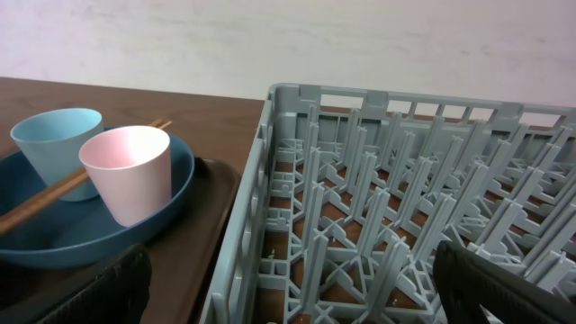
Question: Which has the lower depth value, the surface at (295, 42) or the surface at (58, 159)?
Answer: surface at (58, 159)

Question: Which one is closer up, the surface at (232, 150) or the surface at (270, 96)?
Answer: surface at (270, 96)

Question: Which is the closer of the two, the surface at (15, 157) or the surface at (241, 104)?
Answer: surface at (15, 157)

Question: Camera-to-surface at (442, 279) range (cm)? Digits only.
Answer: 9.1

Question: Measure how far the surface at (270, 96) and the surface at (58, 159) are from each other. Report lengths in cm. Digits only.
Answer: 22.9

